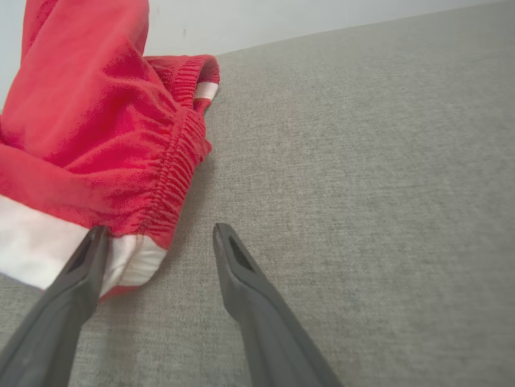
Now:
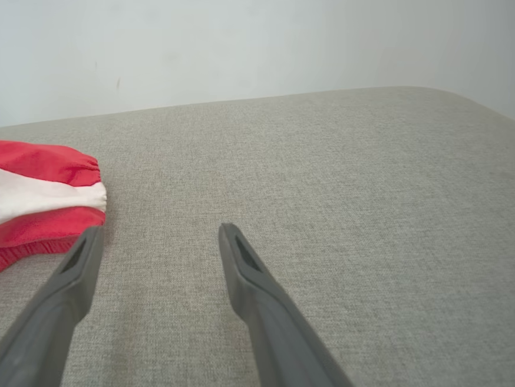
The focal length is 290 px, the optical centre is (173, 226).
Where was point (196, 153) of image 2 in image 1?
[332, 95]
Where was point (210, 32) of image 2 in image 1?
out of view
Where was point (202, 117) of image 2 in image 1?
[319, 49]
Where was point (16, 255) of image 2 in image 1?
hidden
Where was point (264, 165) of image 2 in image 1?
[457, 104]
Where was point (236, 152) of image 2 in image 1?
[399, 88]
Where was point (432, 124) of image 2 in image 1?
out of view
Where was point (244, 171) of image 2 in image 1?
[425, 116]
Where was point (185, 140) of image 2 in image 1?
[308, 79]
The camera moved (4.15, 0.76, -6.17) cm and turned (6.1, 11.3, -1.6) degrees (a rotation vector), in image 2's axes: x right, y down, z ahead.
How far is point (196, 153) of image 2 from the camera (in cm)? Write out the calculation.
In image 1: (332, 95)
Lens distortion: small
With the camera's turn undone = (332, 95) rotated by (-6.1, -11.3, 1.6) degrees = (262, 143)
Shift in x = 262 - 196 = 66 px
Pixels from centre = 262 - 173 = 89 px
Depth = (focal length * move right - pixels from centre * move ahead) / shift = (290 * 4.15 - 89 * (-6.17)) / 66 = (1203.5 - (-549.13)) / 66 = 1752.63 / 66 = 26.6 cm
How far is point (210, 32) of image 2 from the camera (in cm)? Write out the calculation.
In image 1: out of view, so can't triangulate
Depth: about 49.1 cm
